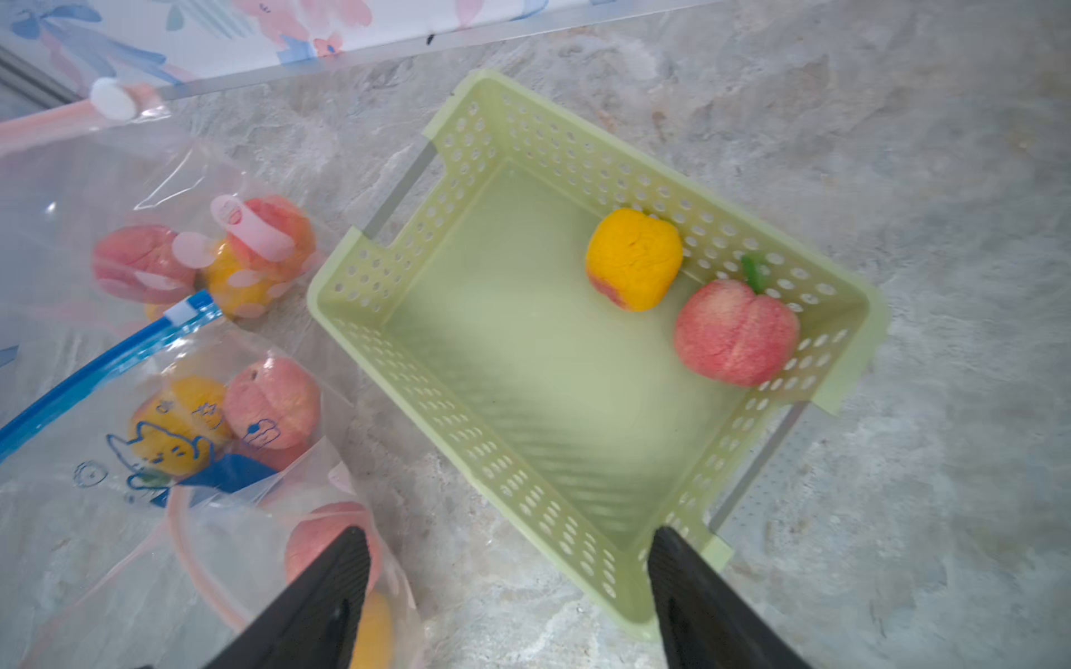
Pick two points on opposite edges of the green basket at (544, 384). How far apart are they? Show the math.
True size ~ 22.4 cm
Edge pixels: (473, 484), (694, 183)
Apparent size = sqrt((694 - 473)**2 + (484 - 183)**2) = 373 px
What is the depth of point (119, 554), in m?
0.363
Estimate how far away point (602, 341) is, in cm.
31.1
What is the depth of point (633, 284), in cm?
26.9
